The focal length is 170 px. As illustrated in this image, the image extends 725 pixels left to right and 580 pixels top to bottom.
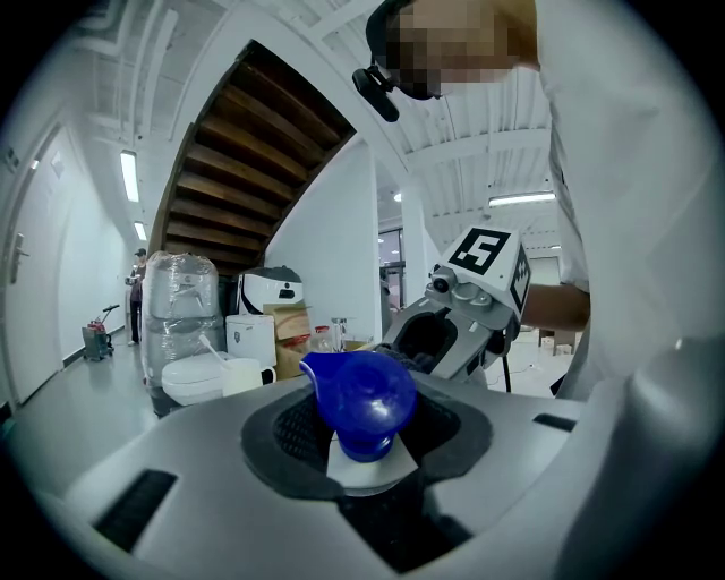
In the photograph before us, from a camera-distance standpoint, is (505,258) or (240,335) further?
(240,335)

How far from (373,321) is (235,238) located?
188.0cm

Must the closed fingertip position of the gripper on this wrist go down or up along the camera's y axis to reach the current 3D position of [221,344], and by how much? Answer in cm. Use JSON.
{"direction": "down", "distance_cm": 35.9}

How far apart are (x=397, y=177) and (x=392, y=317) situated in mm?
1805

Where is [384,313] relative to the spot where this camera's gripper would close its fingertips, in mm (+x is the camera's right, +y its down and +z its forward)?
(238, 244, 1851)

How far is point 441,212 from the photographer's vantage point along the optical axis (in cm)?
319.9

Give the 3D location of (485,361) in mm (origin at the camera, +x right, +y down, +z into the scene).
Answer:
(144, 88, 167)

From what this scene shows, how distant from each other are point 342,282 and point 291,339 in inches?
24.36

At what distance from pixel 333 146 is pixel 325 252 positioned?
1.135 m

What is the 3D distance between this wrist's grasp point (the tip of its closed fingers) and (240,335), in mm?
1104

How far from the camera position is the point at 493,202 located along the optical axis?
2057 millimetres

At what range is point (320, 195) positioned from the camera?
5.593ft

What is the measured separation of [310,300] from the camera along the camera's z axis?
1638 millimetres

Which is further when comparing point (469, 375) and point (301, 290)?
point (301, 290)

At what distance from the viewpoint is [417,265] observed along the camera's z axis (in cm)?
197.2

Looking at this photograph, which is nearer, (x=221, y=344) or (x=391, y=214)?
(x=221, y=344)

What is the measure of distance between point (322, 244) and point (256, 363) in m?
1.447

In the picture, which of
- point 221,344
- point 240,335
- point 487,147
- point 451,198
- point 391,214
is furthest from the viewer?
point 391,214

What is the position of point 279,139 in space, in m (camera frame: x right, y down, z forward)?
(-0.768, -1.353, 1.172)

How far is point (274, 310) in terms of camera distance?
1073 millimetres

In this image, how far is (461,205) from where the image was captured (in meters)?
2.854

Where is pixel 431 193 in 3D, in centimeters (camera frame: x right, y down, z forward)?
(115.2, -161.7, 258.5)

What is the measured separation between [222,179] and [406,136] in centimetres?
197.9

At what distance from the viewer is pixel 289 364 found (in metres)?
0.962

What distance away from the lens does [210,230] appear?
4.842ft

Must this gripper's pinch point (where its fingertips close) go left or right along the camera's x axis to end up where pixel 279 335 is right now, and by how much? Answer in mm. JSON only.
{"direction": "left", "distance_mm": 571}

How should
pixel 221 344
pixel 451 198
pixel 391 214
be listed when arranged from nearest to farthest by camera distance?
pixel 221 344 < pixel 451 198 < pixel 391 214
